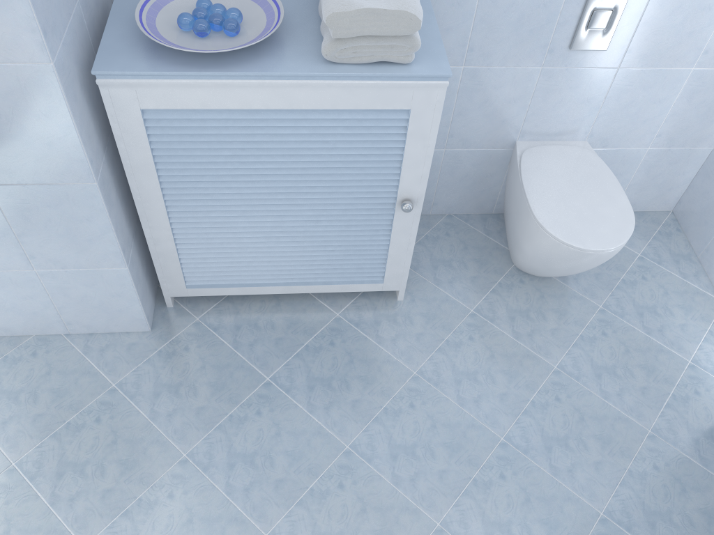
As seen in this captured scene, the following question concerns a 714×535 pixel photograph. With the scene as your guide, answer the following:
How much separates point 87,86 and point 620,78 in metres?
1.60

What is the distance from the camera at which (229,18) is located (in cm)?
145

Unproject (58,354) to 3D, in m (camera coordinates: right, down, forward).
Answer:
(-0.94, 0.28, 1.96)

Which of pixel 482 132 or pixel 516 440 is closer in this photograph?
pixel 516 440

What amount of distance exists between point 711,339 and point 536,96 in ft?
3.42

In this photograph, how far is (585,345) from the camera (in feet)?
6.89

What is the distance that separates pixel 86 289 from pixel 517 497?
1.39 meters

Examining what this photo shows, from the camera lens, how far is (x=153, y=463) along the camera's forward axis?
176 cm

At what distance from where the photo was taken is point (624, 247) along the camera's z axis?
2395 mm

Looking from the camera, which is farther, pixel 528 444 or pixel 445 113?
pixel 445 113

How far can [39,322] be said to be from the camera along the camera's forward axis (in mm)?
1940

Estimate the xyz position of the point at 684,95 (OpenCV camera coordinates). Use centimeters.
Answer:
(110, -58, 208)

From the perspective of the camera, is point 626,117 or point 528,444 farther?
point 626,117

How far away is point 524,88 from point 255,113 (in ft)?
3.13

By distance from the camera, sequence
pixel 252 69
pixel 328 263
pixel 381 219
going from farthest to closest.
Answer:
1. pixel 328 263
2. pixel 381 219
3. pixel 252 69

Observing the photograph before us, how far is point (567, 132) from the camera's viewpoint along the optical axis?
7.10ft

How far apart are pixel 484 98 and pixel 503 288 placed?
2.21 feet

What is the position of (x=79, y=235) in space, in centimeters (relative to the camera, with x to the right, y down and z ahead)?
(-74, -9, 165)

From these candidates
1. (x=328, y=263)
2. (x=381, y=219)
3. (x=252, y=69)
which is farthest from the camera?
(x=328, y=263)

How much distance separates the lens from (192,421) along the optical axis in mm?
1845

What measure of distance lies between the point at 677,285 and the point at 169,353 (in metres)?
1.83

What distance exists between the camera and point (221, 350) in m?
2.00

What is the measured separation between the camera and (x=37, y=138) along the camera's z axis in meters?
1.39
